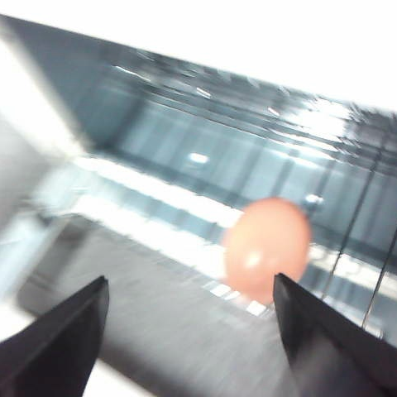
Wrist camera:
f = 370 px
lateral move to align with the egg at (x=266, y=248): 40 mm right
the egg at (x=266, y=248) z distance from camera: 200 mm
